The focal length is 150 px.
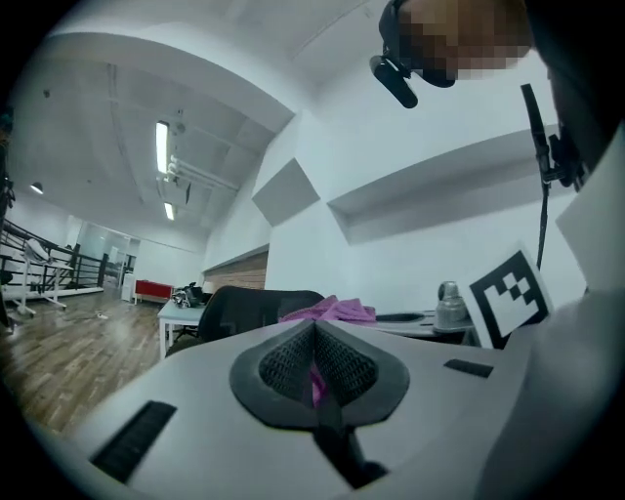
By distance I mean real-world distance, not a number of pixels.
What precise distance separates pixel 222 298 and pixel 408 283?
58.7 cm

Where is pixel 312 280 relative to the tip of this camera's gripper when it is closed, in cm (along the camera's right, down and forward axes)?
(-1.1, 7.8, 43.3)

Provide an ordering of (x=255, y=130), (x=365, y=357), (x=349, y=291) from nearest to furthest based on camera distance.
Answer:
(x=365, y=357)
(x=349, y=291)
(x=255, y=130)

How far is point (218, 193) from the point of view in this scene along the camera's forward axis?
3.018 meters

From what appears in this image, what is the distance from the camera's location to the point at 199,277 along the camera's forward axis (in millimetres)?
3902

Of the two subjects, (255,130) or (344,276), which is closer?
(344,276)

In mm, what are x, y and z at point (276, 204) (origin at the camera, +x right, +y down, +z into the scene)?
(-198, -223, 766)

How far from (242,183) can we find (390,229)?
276.3 centimetres

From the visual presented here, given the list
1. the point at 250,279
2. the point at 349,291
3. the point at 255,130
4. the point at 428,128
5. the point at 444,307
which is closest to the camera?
the point at 444,307

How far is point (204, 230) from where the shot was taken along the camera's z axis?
423.8cm

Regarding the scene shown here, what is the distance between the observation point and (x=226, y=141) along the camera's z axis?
180.6cm

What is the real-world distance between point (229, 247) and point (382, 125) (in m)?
2.106

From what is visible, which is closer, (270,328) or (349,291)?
(270,328)

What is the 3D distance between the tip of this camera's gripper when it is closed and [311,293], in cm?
38.1

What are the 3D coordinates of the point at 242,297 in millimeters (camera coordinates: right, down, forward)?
(-197, 143, 374)

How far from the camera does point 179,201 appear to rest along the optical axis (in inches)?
110.92

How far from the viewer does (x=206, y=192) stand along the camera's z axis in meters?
2.968

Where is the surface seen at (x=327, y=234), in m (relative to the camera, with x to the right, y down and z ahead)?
(0.057, -0.045, 0.601)

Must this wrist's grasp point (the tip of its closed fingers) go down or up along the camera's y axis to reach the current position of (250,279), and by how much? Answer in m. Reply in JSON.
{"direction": "down", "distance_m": 0.307}

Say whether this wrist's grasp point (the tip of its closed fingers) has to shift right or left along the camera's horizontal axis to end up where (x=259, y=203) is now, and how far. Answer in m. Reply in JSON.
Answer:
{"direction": "left", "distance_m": 0.331}

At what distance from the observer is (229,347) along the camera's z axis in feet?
0.206

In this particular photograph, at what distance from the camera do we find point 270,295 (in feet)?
1.426

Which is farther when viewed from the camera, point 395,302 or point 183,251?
point 183,251

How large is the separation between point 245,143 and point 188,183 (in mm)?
1582

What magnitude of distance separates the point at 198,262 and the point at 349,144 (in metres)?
5.171

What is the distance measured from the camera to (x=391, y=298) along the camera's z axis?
0.497 metres

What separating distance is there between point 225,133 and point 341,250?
2.515m
